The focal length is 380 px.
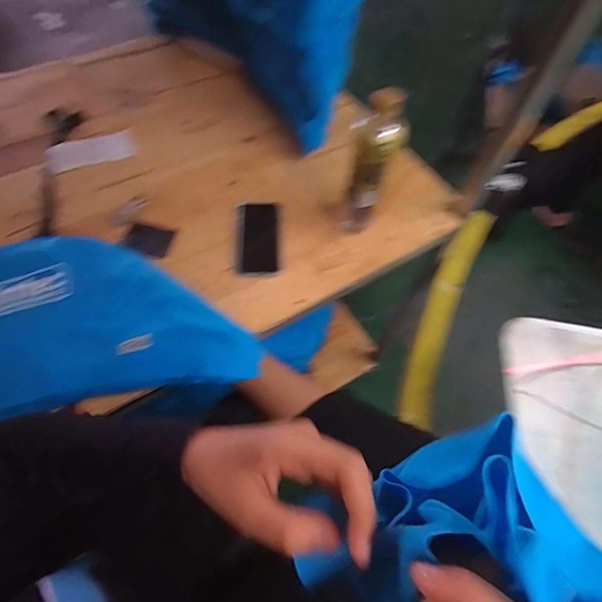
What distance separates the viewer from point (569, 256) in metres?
1.71

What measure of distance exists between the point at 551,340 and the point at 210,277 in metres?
0.49

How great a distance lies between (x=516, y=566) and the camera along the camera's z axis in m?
0.15

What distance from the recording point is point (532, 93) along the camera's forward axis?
0.47 m

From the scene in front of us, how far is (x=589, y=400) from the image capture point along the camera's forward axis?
472 millimetres

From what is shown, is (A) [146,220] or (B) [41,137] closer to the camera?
(A) [146,220]

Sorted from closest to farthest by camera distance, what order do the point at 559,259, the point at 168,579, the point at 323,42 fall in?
1. the point at 168,579
2. the point at 323,42
3. the point at 559,259

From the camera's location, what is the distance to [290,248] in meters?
0.59

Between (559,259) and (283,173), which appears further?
(559,259)

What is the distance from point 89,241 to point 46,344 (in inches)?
6.04

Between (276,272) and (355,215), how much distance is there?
0.496ft

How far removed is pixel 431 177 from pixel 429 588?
26.88 inches

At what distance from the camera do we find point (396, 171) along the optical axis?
0.69 meters

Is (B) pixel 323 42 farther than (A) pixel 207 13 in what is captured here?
No

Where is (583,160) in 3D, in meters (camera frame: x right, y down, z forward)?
(1.123, -0.560, 1.503)

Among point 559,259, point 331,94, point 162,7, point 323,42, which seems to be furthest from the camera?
point 559,259

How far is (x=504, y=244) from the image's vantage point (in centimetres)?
173.8

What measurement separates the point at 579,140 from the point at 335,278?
147.6 centimetres

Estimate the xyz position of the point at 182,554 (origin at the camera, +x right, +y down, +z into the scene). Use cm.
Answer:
(-14.7, 31.5, 46.9)

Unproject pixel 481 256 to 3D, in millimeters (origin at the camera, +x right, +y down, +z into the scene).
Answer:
(842, -209, 1765)

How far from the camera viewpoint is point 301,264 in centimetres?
58.4

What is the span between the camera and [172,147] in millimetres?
676

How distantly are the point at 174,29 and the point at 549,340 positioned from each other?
40.61 inches
